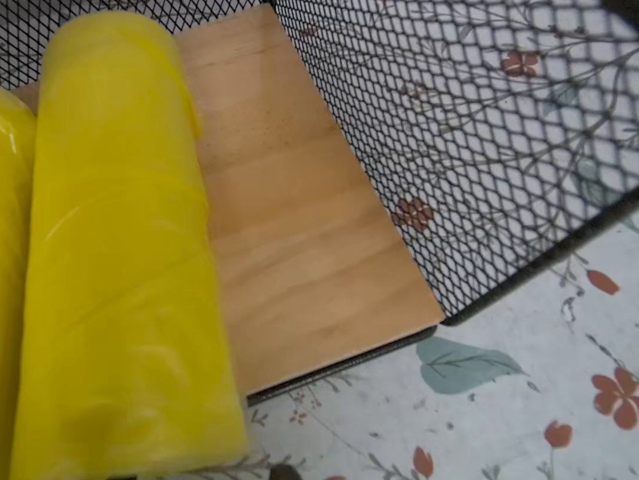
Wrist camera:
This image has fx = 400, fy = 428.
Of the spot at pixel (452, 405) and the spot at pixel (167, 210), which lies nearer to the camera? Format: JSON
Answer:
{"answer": "spot at pixel (167, 210)"}
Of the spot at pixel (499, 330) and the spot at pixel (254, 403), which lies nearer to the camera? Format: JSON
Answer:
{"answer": "spot at pixel (254, 403)"}
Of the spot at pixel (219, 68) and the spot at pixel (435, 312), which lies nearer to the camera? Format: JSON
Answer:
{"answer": "spot at pixel (435, 312)"}
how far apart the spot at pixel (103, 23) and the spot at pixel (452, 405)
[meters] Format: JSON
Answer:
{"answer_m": 0.157}
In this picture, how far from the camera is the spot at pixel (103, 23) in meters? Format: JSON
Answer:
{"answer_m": 0.117}
